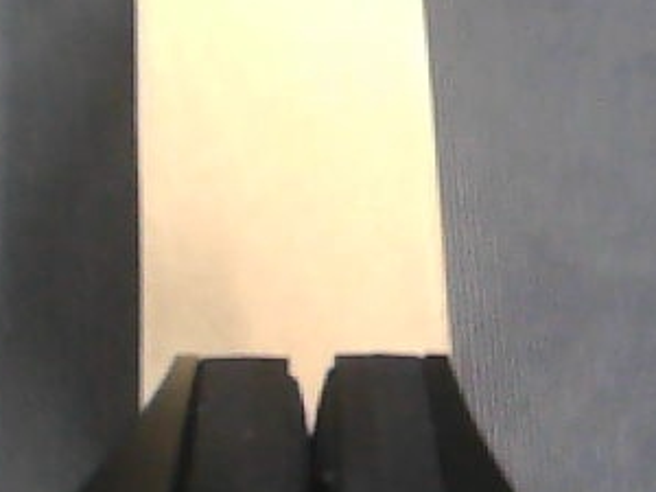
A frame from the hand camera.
**Question:** If I'm looking through this camera, how far away is pixel (394, 385)? Tell me briefly.
**Answer:** Roughly 10.3 cm.

**Question:** If I'm looking through this camera, how far away is pixel (388, 160)? Tell me briefly.
**Answer:** Roughly 19.8 cm.

**Question:** If I'm looking through this camera, how far away is pixel (259, 427)? Tell me briefly.
**Answer:** Roughly 10.2 cm.

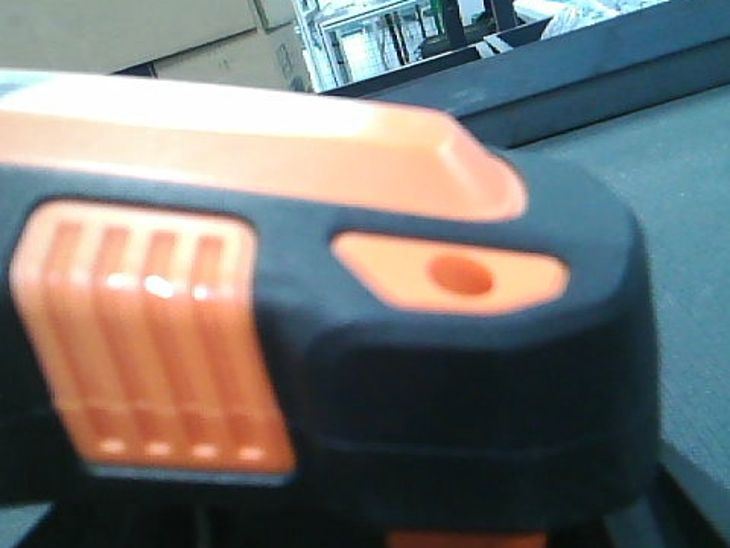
**Question:** If I'm looking through this camera, how far away is pixel (425, 515)? Tell me briefly.
**Answer:** Roughly 6.5 cm.

**Question:** If I'm looking through this camera, how far away is pixel (168, 28)? Tell me briefly.
**Answer:** Roughly 70.4 cm.

**Question:** If I'm looking through this camera, how far away is pixel (224, 215)? Tell me briefly.
**Answer:** Roughly 7.1 cm.

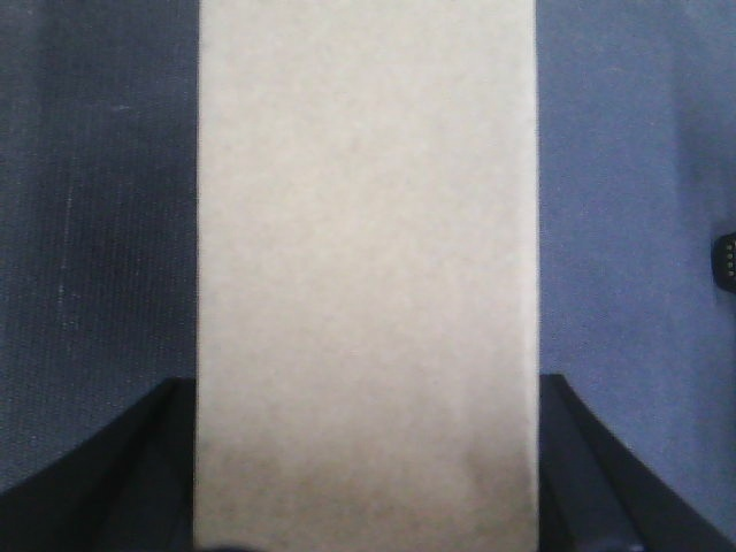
**Question:** If I'm looking through this camera, how far away is pixel (551, 521)? Tell me briefly.
**Answer:** Roughly 7.3 cm.

**Question:** If I'm looking through this camera, how far away is pixel (58, 491)? Tell me briefly.
**Answer:** Roughly 6.8 cm.

**Question:** If I'm looking through this camera, how far away is pixel (372, 527)? Tell me briefly.
**Answer:** Roughly 7.7 cm.

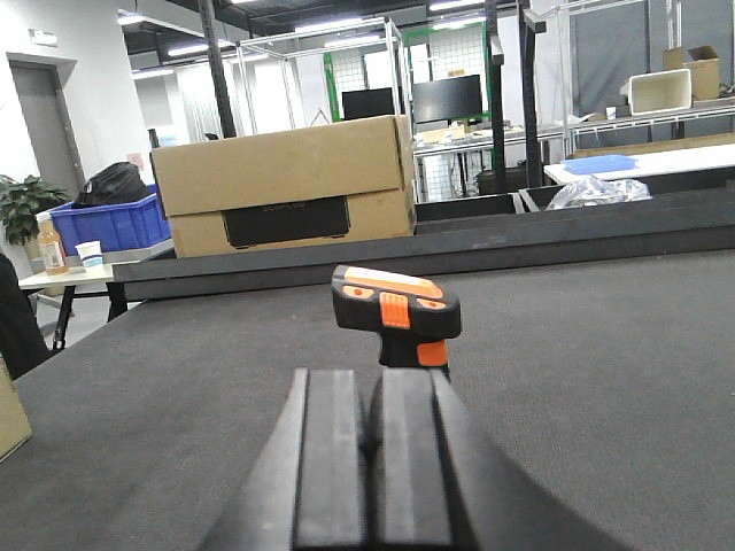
**Question:** If I'm looking through this camera, how far away is pixel (601, 294)? Tell me briefly.
**Answer:** Roughly 82.9 cm.

**Question:** If I'm looking through this camera, how far away is pixel (294, 488)? Tell me briefly.
**Answer:** Roughly 8.0 cm.

**Question:** If I'm looking through this camera, how far away is pixel (520, 355)? Tell me briefly.
**Answer:** Roughly 68.5 cm.

